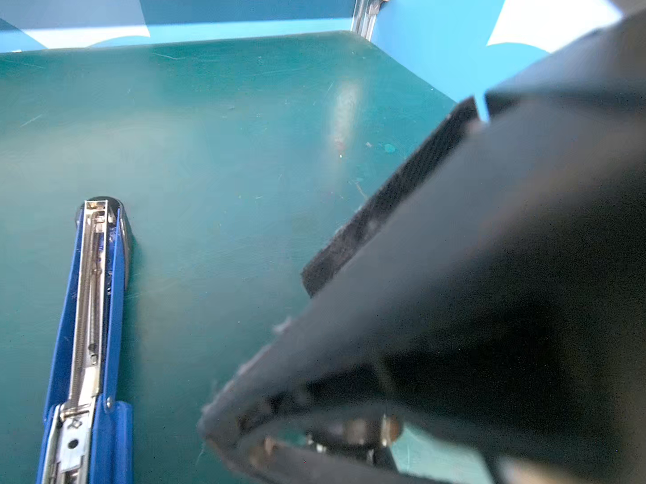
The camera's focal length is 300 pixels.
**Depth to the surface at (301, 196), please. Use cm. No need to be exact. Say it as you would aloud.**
thirty centimetres

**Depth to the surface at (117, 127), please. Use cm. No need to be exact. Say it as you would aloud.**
thirty-one centimetres

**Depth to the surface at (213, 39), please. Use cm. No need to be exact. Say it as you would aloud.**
forty-eight centimetres

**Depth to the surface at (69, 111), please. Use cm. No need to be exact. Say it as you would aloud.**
thirty-one centimetres

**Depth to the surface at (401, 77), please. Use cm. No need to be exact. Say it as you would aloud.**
fifty-one centimetres

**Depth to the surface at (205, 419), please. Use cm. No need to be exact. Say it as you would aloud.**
six centimetres

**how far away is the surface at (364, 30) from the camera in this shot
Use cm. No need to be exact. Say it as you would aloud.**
sixty-two centimetres

